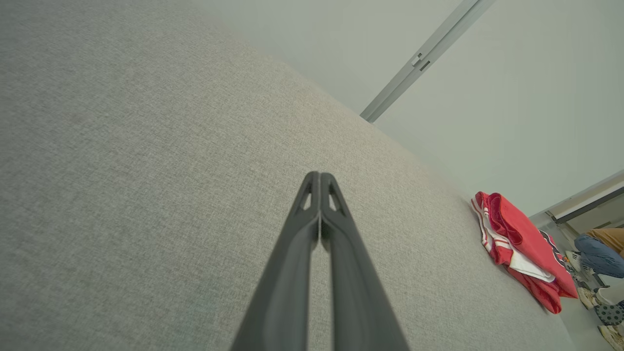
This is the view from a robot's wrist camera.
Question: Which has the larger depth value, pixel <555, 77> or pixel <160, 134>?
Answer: Pixel <555, 77>.

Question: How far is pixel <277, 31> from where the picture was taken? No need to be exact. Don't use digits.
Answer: Twenty-six inches.

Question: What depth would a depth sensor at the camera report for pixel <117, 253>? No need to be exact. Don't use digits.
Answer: Five inches.

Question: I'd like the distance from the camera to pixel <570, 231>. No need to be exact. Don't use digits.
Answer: One hundred fifteen inches.

